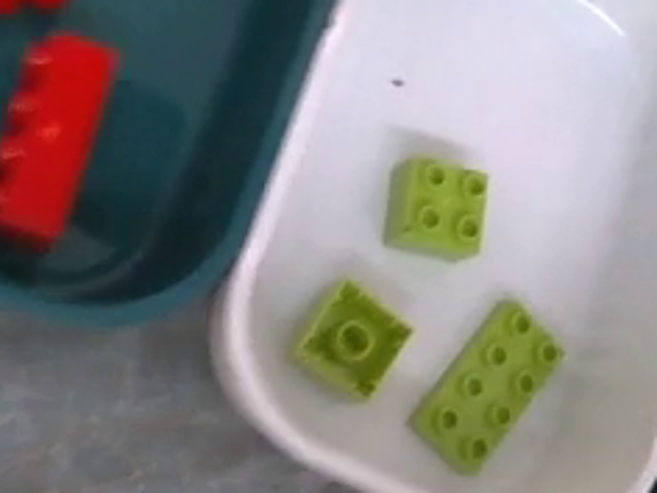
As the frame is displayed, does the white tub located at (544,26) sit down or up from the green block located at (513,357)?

up

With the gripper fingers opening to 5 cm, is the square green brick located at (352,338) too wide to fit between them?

no

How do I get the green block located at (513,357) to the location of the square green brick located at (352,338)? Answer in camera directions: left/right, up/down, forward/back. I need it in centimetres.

6.0 to the left, then 0.8 up, then 3.3 back

